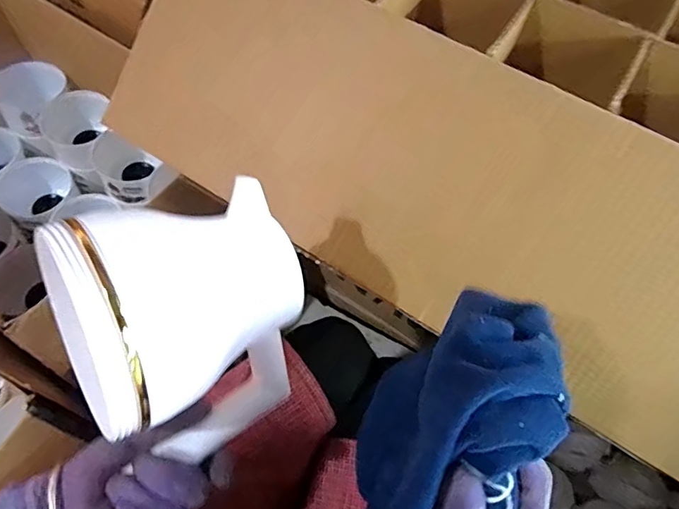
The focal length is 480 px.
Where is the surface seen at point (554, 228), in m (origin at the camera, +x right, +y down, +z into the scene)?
(0.180, -0.022, 0.423)

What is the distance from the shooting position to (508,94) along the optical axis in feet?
1.395

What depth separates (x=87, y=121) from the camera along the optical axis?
3.092 feet

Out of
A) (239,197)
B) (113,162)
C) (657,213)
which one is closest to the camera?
(239,197)

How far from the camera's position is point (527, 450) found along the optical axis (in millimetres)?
228

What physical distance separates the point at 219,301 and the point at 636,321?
0.333m

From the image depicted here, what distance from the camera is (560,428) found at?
236mm

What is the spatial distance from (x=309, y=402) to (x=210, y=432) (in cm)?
12.1

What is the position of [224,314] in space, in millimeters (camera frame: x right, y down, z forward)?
(-75, 39, 309)

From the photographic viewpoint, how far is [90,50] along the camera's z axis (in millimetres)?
1040

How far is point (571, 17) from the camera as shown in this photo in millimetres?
480

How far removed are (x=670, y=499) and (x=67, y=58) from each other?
129.5cm

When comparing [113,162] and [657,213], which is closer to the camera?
[657,213]

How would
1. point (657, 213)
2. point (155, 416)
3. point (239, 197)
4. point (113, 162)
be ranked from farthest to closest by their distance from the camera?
point (113, 162), point (657, 213), point (239, 197), point (155, 416)

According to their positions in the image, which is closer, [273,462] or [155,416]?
[155,416]

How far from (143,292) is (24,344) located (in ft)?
1.150

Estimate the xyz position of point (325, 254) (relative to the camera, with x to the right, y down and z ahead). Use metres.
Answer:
(-0.015, 0.000, 0.470)

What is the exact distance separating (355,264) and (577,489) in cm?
40.7

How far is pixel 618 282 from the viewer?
41.1cm

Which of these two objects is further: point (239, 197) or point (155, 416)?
point (239, 197)

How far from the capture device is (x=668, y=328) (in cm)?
40.3

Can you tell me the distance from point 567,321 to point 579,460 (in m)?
0.299

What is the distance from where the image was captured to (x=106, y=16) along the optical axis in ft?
2.738
